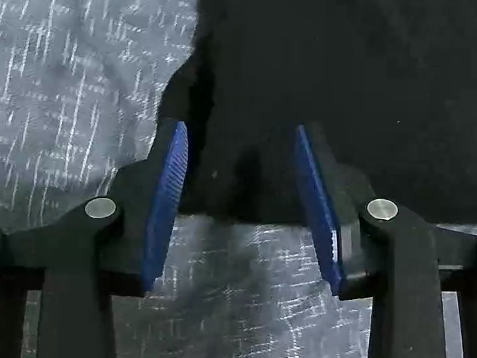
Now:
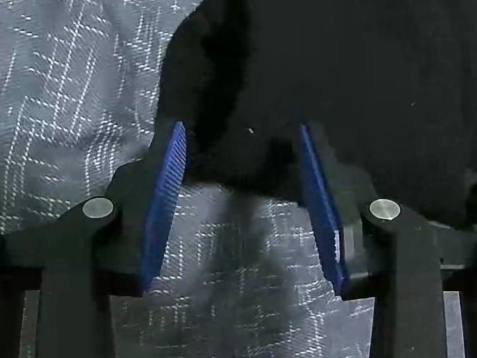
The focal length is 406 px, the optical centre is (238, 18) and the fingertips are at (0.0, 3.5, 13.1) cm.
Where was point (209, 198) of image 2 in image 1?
[200, 229]
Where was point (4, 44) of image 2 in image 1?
[19, 108]
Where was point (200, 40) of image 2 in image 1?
[189, 88]
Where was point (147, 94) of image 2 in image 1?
[146, 139]
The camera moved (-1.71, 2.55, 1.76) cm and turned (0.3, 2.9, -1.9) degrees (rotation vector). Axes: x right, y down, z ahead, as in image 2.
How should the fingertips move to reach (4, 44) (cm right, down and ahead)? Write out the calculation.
Same point in image 1: (19, 108)
Lens distortion: too large to triangulate
Estimated depth ~ 12.2 cm
Right of the camera ~ -8.0 cm
Down from the camera ~ 0.9 cm
From the fingertips = (right, down, depth) - fingertips = (-8.0, 0.9, 12.2) - (0.0, 3.5, 13.1) = (-8.0, -2.6, -0.9) cm
Between the fingers? no
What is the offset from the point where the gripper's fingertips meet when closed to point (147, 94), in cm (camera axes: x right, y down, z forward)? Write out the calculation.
Same point in image 1: (146, 139)
Lens distortion: too large to triangulate
Estimated depth ~ 14.9 cm
Right of the camera = (x - centre x) * depth / focal length = (147 - 238) * 14.9 / 406 = -3.3 cm
Down from the camera = (y - centre y) * depth / focal length = (94 - 18) * 14.9 / 406 = 2.8 cm
From the fingertips = (right, down, depth) - fingertips = (-3.3, 2.8, 14.9) - (0.0, 3.5, 13.1) = (-3.3, -0.7, 1.8) cm
Between the fingers? no
